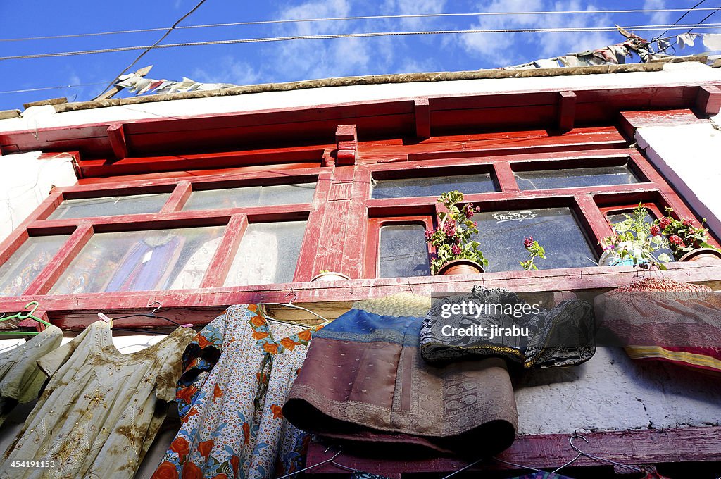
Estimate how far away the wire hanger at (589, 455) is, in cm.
206.6
